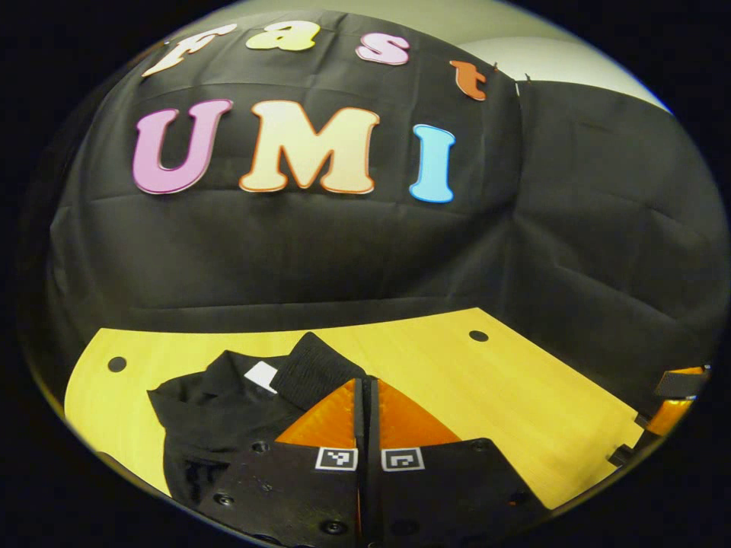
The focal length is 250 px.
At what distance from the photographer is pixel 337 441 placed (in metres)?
0.071

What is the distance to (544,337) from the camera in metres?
0.664

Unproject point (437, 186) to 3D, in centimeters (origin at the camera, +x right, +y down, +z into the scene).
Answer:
(19.9, -27.6, 61.1)

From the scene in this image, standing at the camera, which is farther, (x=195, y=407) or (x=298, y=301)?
(x=298, y=301)

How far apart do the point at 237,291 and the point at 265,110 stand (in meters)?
0.531

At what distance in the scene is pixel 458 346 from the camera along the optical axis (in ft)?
1.606

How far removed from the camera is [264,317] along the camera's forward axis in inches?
23.91

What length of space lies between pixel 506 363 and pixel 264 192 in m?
0.701

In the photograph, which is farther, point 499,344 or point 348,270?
point 348,270

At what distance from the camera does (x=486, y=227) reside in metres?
0.693

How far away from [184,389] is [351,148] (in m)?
0.666

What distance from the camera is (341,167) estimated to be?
54.3 cm

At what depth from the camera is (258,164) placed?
1.562 feet

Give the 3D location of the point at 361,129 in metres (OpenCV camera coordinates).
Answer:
(-0.013, -0.423, 0.516)

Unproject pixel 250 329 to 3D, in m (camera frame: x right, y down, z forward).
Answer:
(-0.322, 0.176, 0.601)

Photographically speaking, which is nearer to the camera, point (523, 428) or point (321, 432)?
point (321, 432)

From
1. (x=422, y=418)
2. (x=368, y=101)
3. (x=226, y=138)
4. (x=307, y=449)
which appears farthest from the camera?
(x=368, y=101)

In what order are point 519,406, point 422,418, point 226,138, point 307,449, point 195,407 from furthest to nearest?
point 226,138, point 519,406, point 195,407, point 422,418, point 307,449

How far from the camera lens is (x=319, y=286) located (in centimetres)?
63.0

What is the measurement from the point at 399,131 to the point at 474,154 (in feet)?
0.808

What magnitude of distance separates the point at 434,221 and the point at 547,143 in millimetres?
541

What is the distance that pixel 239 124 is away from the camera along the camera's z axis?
41.9 cm

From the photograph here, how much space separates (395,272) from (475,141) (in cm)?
53.0
